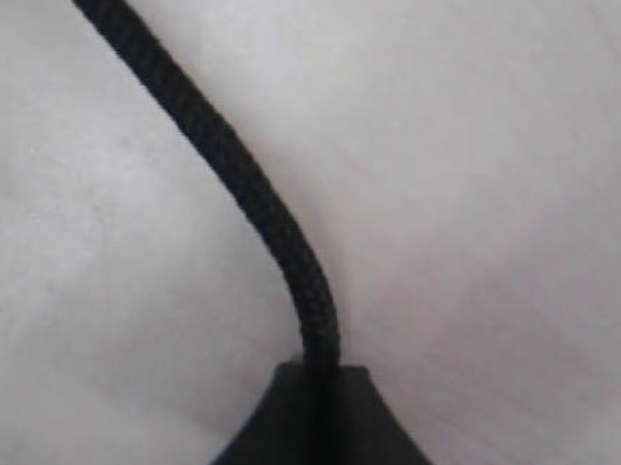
Roughly how far is pixel [210, 194] from pixel [250, 151] in the actual scene (millimeters)?
Answer: Around 10 millimeters
Camera distance of pixel [543, 10] (millimeters)?
Answer: Around 122 millimeters
Does pixel [297, 221] fall at a range of less than 300 millimeters from the camera?
Answer: Yes
How far from the camera would you say pixel [83, 22] is (millimeters)?
Answer: Around 122 millimeters
